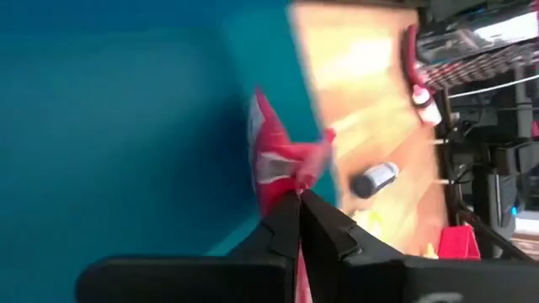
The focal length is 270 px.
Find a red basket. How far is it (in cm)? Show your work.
Location: (457, 247)
Edge pixels: (440, 241), (476, 242)
Span in pixels = sqrt((476 - 440)^2 + (242 - 241)^2) = 36 px
Real span ≈ 8.2 cm
Depth = focal length * real span / span in pixels = 270 * 8.2 / 36 = 61.5 cm
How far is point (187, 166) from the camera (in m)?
0.198
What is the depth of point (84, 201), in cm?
15.2
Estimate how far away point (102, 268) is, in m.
0.035
